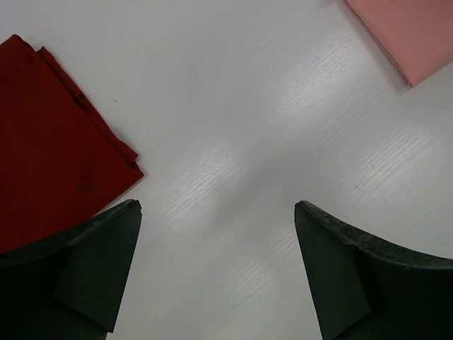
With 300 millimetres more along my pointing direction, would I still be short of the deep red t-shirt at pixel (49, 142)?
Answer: no
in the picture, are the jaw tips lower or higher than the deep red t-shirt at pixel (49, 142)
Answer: lower
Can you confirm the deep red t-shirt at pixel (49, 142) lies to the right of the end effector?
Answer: no
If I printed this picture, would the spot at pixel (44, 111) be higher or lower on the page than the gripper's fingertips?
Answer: higher
